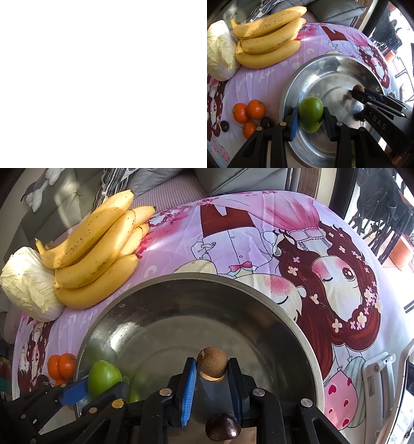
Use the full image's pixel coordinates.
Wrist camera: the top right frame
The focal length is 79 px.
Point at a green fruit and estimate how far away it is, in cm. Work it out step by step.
Location: (311, 113)
Opposite edges: (298, 114), (323, 114)
Apparent size = 323 − 298 = 25 px
Physical size ≈ 3.4 cm
Distance = focal length × physical size ÷ apparent size = 79 × 3.4 ÷ 25 = 10.7 cm
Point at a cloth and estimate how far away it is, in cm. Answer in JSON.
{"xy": [269, 80], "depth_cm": 15.0}
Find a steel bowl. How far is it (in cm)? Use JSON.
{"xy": [305, 82], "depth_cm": 14.0}
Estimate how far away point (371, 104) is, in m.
0.074
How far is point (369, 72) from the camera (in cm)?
14.8
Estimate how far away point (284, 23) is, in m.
0.122
